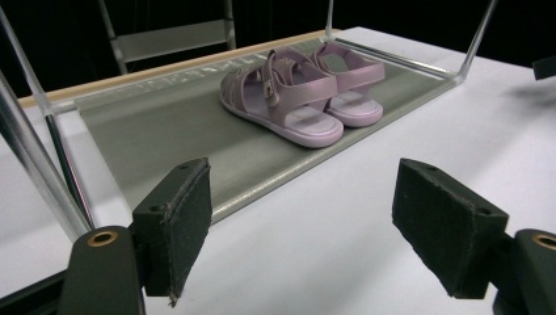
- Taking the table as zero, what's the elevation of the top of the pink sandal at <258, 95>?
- 6.3 cm
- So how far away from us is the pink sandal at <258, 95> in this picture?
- 31.2 cm
